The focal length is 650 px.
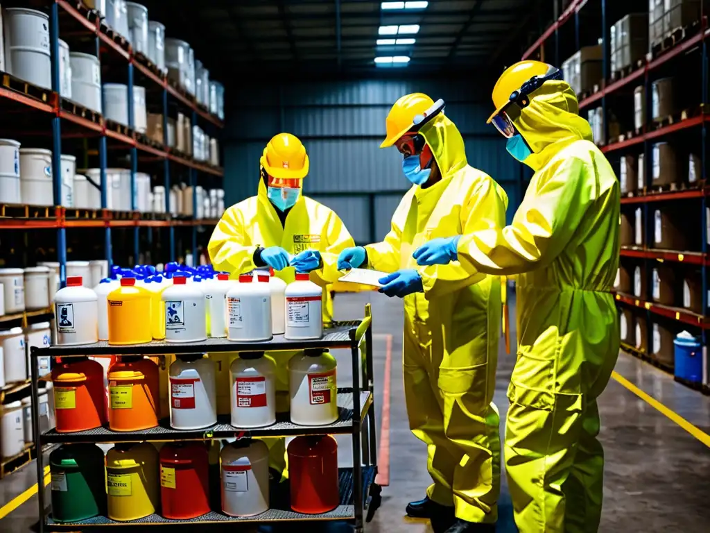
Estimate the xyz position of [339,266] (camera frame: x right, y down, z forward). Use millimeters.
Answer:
(-97, 2, 4043)

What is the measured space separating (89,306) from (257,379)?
99cm

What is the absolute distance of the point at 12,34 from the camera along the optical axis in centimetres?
556

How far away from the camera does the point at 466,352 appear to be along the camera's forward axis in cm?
359

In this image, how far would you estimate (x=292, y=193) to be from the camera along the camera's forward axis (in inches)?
170

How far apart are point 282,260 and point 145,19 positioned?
264 inches

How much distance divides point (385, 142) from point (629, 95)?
7.60 metres

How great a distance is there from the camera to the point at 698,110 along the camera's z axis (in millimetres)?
6832

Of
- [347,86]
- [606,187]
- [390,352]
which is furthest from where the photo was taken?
[347,86]

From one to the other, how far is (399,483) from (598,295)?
2.40 meters

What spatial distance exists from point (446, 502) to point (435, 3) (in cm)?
1260

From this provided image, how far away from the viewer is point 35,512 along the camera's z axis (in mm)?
4281

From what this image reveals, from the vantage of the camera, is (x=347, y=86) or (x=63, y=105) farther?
(x=347, y=86)

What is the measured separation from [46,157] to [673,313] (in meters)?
6.89

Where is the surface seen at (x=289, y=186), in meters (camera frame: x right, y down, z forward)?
(-0.43, -0.53, 4.28)

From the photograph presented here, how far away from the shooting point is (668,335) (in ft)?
26.7

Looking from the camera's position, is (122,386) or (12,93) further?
(12,93)

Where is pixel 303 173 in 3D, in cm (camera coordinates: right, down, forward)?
(-35, -63, 440)

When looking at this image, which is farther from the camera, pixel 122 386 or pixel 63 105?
pixel 63 105

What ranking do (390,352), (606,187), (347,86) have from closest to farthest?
(606,187) → (390,352) → (347,86)

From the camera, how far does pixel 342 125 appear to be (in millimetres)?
19297

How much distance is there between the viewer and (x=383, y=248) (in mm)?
4199

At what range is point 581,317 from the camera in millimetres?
2936
